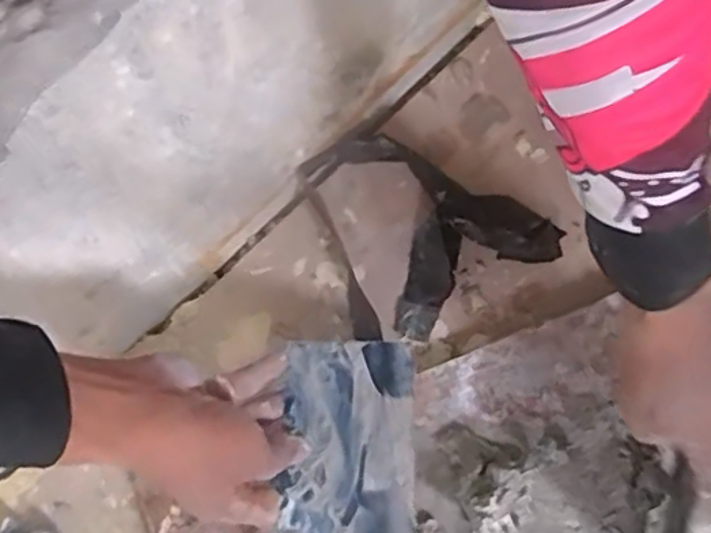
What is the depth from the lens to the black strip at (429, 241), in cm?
61.5
